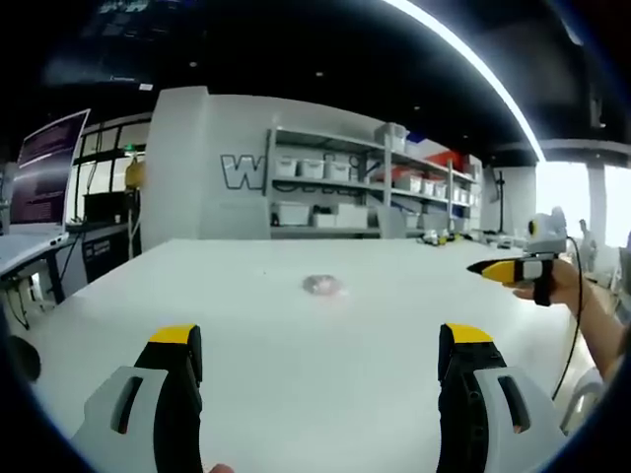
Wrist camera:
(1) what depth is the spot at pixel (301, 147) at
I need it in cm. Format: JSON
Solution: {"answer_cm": 279.8}
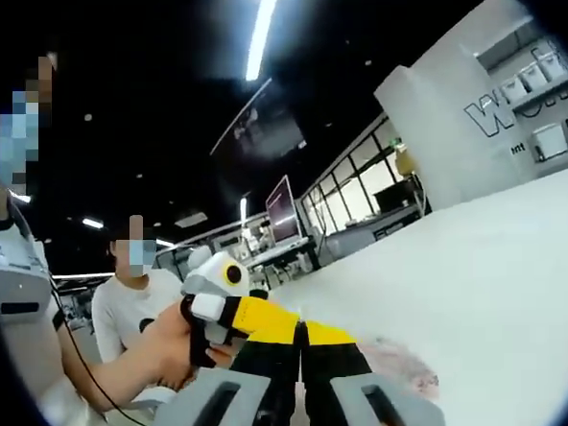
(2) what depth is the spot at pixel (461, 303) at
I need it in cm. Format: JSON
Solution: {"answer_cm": 14.8}
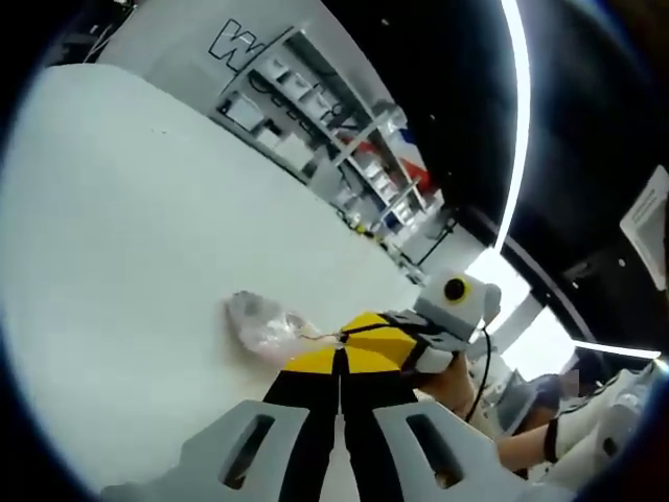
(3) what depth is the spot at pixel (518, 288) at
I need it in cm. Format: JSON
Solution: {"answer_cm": 434.7}
